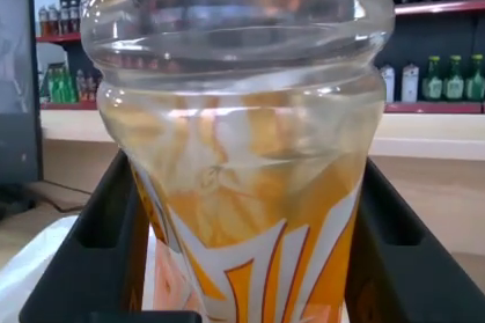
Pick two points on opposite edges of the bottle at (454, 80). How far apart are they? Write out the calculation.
Actual span: about 20.7 cm
Edges: (454, 56), (454, 101)
Span in the image = 101 - 56 = 45 px
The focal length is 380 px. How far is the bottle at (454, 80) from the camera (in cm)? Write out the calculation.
Depth = focal length * actual span / span in the image = 380 * 20.7 / 45 = 174.8 cm
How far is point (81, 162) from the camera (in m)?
0.668
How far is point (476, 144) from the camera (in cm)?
36.3
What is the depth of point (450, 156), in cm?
37.3
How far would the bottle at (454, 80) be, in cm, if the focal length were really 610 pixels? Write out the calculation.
Depth = focal length * actual span / span in the image = 610 * 20.7 / 45 = 280.6 cm
